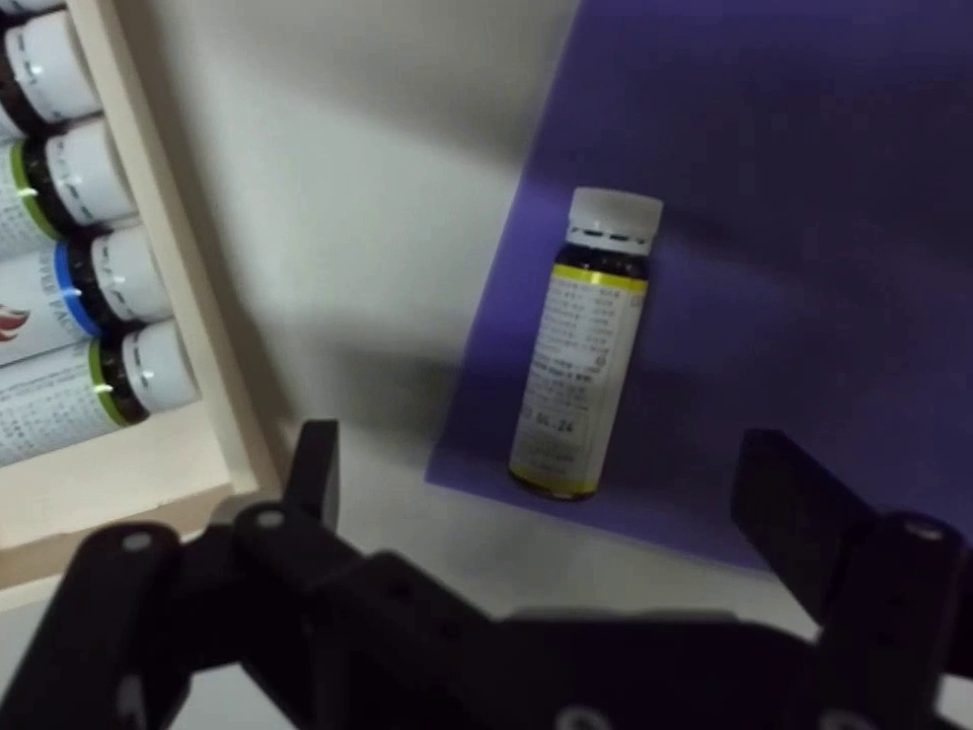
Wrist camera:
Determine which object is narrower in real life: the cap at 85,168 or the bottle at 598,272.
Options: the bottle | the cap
the cap

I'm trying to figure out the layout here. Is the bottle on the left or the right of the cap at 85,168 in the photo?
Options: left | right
right

